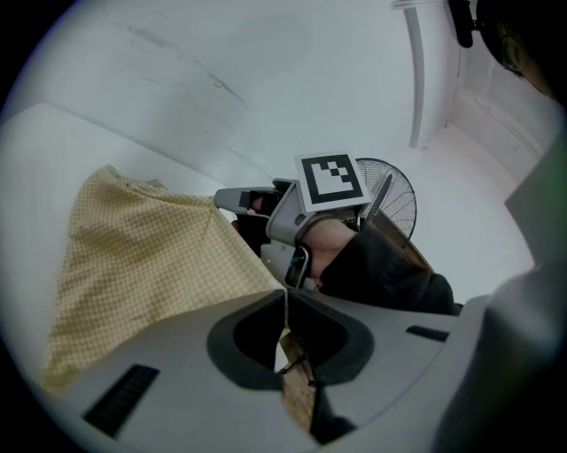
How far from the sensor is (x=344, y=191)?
0.11m

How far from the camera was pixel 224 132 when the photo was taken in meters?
0.37

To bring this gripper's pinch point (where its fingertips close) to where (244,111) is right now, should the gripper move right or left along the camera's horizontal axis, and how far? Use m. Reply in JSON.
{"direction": "left", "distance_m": 0.140}

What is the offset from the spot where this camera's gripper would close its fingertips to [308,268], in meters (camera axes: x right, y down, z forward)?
(0.018, -0.008, 0.030)

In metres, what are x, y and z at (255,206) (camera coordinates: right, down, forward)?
(-0.034, -0.023, 0.151)

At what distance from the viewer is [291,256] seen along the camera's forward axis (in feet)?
0.43

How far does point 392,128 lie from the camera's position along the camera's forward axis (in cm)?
63.8

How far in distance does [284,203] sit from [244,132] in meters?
0.43

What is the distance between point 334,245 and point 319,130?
59.3 cm

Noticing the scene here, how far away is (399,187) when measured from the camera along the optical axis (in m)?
0.54

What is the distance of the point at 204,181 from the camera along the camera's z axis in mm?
418

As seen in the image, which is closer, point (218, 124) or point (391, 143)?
point (218, 124)

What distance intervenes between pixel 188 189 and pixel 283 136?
0.40 m

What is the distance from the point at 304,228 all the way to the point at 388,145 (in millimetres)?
1160

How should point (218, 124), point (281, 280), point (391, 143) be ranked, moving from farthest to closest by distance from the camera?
1. point (391, 143)
2. point (218, 124)
3. point (281, 280)

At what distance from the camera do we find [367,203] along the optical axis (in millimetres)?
111

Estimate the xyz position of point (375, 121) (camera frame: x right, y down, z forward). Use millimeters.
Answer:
(517, -604, 557)

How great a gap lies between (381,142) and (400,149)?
37.5 cm

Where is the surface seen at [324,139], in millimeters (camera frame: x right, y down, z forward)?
(189, -414, 550)

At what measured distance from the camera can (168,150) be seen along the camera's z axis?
12.47 inches

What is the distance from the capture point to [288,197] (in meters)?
0.12

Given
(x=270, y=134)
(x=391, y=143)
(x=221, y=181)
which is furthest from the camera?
(x=391, y=143)

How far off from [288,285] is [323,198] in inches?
3.71

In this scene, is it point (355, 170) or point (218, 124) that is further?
point (218, 124)

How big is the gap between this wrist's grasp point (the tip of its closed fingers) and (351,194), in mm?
98
